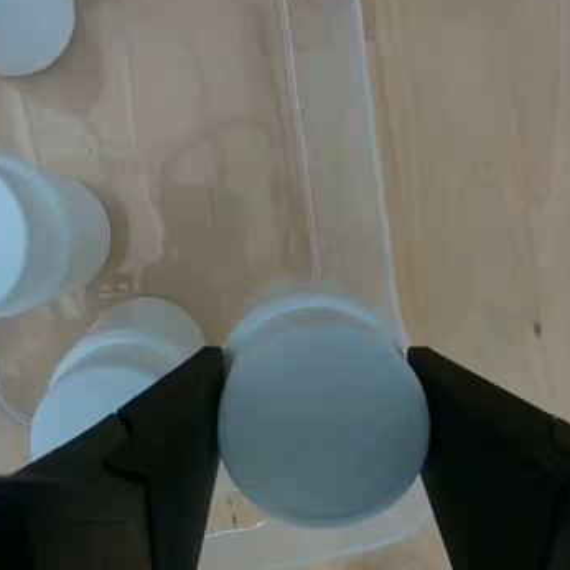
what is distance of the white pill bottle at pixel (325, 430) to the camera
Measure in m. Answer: 0.089 metres
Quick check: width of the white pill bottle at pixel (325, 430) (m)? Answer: 0.035 metres
